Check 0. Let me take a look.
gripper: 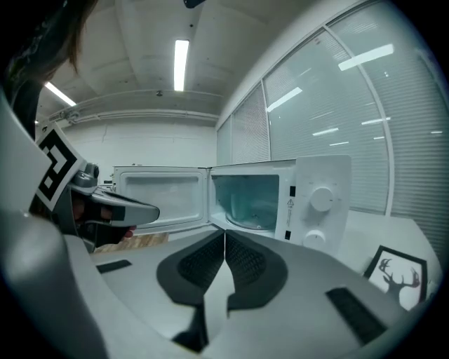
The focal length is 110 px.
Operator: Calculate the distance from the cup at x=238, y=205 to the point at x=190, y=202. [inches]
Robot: 7.6 inches.
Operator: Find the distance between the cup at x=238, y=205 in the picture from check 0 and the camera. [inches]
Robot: 14.9 inches.
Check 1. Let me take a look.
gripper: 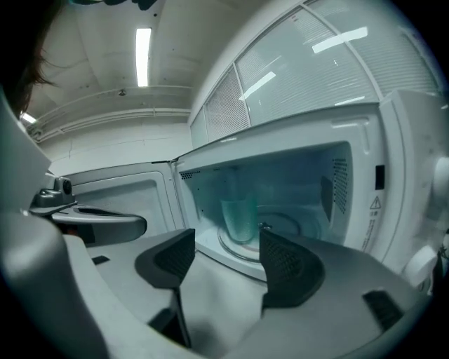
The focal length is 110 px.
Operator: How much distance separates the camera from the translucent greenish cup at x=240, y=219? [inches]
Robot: 7.7 inches.
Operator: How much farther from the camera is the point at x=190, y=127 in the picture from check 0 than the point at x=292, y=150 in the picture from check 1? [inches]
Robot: 116.4 inches.
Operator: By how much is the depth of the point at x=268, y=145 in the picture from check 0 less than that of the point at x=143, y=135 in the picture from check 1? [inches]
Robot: 44.2 inches.
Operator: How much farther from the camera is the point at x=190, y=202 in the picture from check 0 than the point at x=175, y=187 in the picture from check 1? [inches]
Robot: 6.8 inches.
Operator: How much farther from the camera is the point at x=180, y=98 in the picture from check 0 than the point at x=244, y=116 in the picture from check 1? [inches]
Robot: 59.8 inches.
